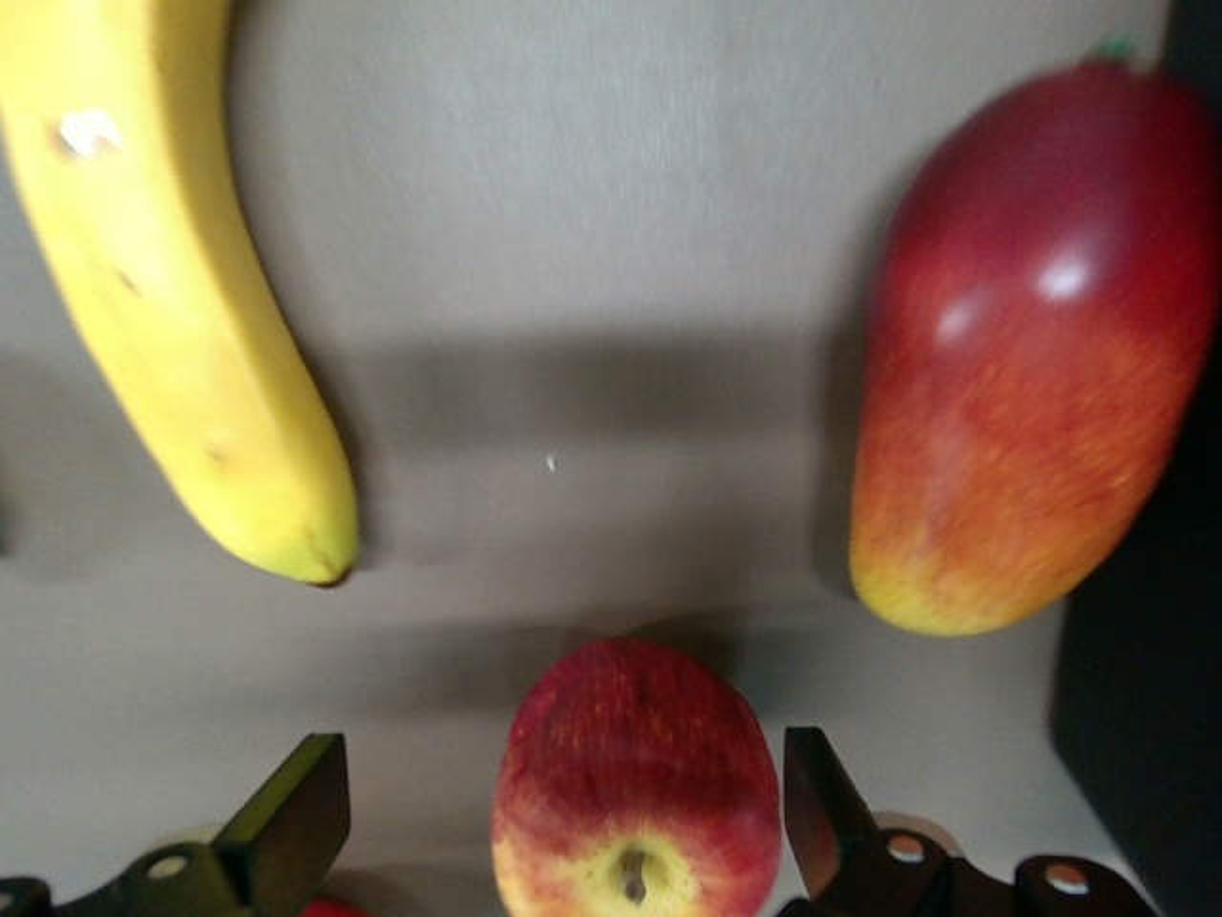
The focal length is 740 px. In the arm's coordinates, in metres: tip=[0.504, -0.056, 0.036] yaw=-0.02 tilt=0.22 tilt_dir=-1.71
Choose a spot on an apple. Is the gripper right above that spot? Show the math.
Apple: pixel (634, 780)
Spot straight below the gripper: (570, 746)
Gap right in the picture ≈ 0.014 m
Gap up in the picture ≈ -0.001 m
Picture right, in the arm's axes = (cos(yaw), sin(yaw)) = (cos(-0.02), sin(-0.02)) = (1.000, -0.020)
Picture up, in the arm's axes = (-sin(yaw), cos(yaw)) = (0.020, 1.000)
Move = gap right × picture right + gap up × picture up = 0.014 × (1.000, -0.020) + (-0.001) × (0.020, 1.000) = (0.014, -0.001) m
Goal = tip + move = (0.504, -0.056) + (0.014, -0.001) = (0.518, -0.057) m
Length of the move = √(0.014² + (-0.001)²) = 0.014 m
Lined up (within 0.02 m)? 0.014 < 0.02, so yes
